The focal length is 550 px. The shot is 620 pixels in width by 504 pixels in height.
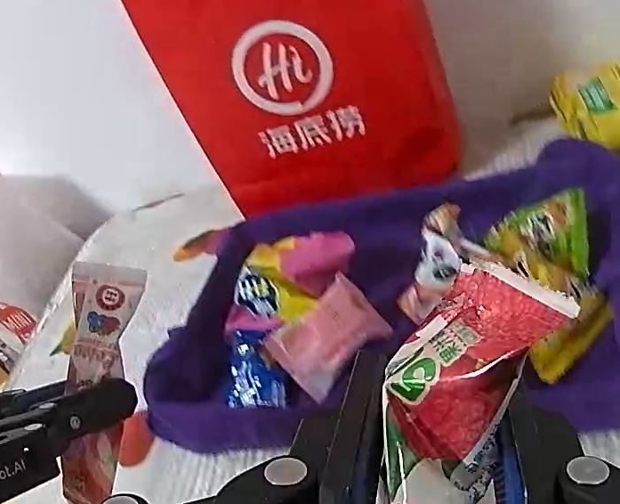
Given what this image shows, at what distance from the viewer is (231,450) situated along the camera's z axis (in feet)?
1.16

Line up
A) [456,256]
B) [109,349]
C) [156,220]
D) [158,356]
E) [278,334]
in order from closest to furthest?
[109,349] < [456,256] < [278,334] < [158,356] < [156,220]

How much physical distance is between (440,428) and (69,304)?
0.60m

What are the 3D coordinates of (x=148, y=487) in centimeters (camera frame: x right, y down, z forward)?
(-12.4, 16.7, 36.1)

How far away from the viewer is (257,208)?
1.796 feet

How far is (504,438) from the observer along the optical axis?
0.276 feet

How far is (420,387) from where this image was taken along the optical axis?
8.8cm

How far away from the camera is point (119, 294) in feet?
0.83

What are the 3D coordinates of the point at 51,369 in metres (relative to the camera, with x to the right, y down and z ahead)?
(-0.277, 0.122, 0.524)

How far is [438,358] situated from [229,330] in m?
0.35

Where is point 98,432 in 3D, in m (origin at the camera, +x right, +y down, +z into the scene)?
(-0.098, 0.080, 0.226)

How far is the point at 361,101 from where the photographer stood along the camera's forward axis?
438 mm

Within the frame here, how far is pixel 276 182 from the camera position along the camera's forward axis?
0.52 meters

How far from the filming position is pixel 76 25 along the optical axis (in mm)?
562

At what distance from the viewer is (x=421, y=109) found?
436 mm

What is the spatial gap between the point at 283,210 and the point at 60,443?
0.33 m

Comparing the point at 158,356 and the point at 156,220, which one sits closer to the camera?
the point at 158,356

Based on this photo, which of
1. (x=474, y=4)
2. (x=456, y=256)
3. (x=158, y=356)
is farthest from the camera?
(x=474, y=4)

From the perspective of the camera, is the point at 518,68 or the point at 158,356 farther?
the point at 518,68

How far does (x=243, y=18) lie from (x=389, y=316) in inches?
10.01

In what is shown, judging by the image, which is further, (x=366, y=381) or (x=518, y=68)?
(x=518, y=68)

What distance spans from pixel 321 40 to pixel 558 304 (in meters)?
0.36
